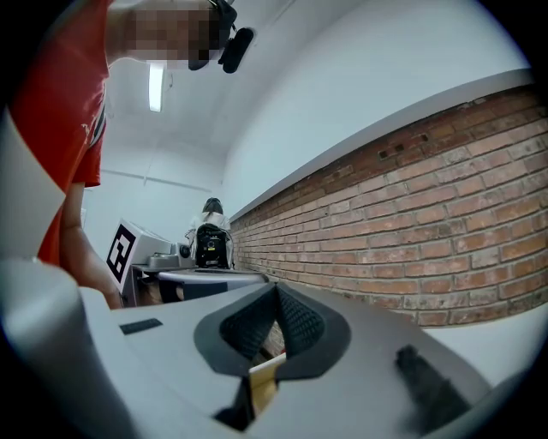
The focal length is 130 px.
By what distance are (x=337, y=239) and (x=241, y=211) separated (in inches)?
43.25

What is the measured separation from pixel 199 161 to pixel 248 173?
1833 mm

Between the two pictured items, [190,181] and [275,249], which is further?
[190,181]

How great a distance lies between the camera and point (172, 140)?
2066 mm

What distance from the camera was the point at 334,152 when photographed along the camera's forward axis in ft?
1.782

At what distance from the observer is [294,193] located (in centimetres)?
90.4

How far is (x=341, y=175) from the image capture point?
612mm

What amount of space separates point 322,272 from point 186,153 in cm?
313.9

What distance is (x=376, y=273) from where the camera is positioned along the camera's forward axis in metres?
0.417

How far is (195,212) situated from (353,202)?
8.018ft

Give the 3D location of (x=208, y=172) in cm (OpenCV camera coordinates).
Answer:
(-141.3, -99.2, 243.6)

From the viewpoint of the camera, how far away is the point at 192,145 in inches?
91.00

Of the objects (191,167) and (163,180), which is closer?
(163,180)

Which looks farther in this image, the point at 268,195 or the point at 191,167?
the point at 191,167

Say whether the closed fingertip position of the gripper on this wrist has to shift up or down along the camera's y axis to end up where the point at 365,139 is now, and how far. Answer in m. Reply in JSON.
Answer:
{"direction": "up", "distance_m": 0.401}

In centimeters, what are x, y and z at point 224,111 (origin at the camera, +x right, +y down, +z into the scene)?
(-90.3, -190.0, 179.4)

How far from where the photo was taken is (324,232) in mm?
658

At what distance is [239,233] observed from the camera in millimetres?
1732

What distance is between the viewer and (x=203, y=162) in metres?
2.408

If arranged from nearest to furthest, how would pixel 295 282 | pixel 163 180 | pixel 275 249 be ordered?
pixel 295 282
pixel 275 249
pixel 163 180

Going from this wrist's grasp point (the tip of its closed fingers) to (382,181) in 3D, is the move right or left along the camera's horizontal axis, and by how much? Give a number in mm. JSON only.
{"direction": "right", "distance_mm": 449}

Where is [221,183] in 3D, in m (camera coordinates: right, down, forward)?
(-1.157, -0.768, 2.557)

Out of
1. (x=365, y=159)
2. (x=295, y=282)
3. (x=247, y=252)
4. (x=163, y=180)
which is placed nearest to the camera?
(x=365, y=159)

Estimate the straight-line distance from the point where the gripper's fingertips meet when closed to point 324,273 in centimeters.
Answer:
60.8

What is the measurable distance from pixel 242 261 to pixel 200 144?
2.698 m

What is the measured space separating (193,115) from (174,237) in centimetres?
221.8

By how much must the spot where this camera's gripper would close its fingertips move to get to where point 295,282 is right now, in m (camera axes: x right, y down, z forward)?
(0.129, 0.337, 0.659)
